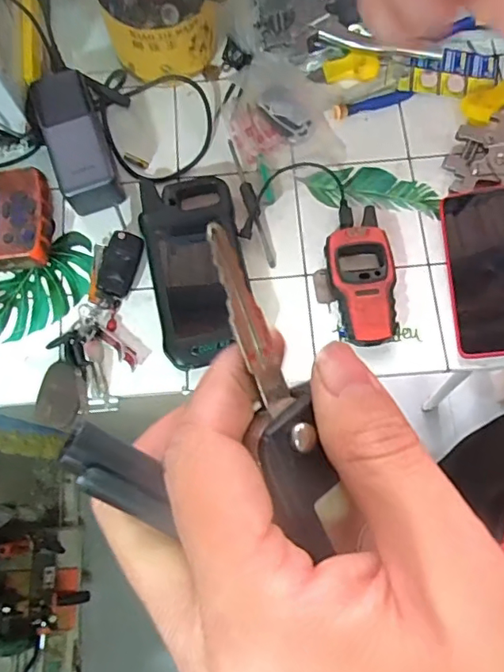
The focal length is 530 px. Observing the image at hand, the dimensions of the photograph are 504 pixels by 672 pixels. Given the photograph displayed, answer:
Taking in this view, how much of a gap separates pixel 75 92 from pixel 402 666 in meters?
0.553

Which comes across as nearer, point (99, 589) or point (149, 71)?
point (149, 71)

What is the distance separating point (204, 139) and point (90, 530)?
2.859 ft

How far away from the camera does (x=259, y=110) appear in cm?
54.5

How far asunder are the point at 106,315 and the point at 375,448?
0.432 meters

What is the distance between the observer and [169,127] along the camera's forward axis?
0.563m

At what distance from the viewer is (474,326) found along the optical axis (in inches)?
26.02

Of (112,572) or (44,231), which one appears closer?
(44,231)

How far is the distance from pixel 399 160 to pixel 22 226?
0.373 metres

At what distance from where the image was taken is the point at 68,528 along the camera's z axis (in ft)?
3.500

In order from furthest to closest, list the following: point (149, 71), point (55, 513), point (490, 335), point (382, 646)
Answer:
point (55, 513)
point (490, 335)
point (149, 71)
point (382, 646)

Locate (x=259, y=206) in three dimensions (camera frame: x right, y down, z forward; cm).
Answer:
(0.7, -12.8, 52.4)

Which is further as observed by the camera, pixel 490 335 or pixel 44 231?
pixel 490 335

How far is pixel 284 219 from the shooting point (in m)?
0.522

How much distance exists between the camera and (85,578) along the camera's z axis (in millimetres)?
1109

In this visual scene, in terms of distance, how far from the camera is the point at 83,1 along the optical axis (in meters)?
0.589

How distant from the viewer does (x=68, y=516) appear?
3.612 ft

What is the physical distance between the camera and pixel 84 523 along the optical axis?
111.4cm

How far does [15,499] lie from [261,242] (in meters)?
0.896

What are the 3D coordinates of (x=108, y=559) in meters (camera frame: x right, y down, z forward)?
(-0.305, 0.475, 1.133)

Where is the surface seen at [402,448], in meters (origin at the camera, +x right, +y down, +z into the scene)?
(0.030, 0.022, 0.105)

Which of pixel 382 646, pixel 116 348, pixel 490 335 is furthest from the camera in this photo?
pixel 490 335

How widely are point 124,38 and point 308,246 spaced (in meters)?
0.267
